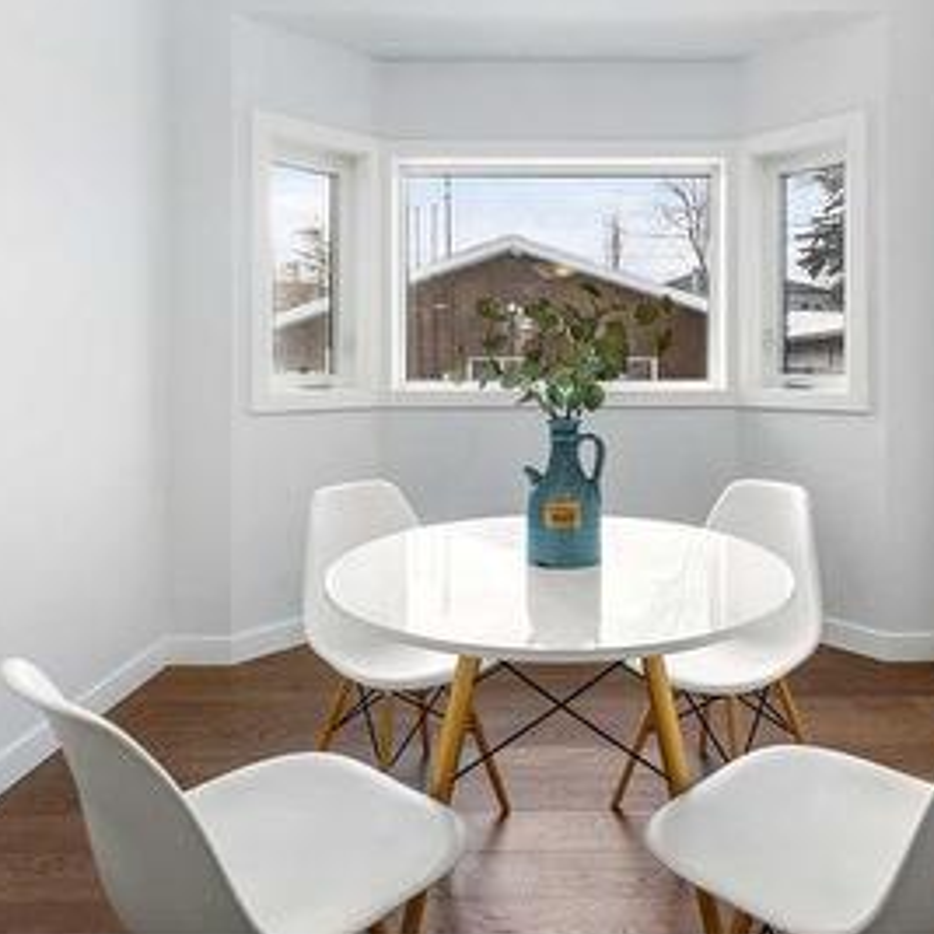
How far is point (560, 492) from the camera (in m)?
1.646
